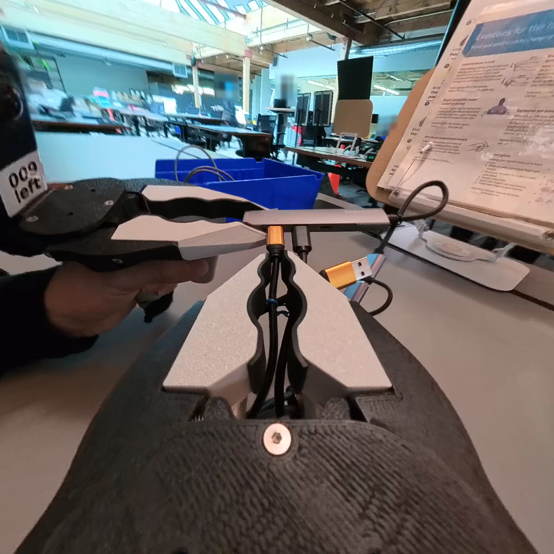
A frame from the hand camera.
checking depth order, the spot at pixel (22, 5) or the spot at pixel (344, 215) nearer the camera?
spot at pixel (344, 215)
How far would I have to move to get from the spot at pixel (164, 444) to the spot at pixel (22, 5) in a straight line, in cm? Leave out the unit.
730
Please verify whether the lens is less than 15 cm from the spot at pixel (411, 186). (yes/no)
No.
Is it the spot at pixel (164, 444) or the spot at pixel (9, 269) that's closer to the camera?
spot at pixel (164, 444)
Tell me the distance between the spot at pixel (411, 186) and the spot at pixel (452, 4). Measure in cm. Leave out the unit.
708
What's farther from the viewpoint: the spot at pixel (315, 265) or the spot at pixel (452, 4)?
spot at pixel (452, 4)
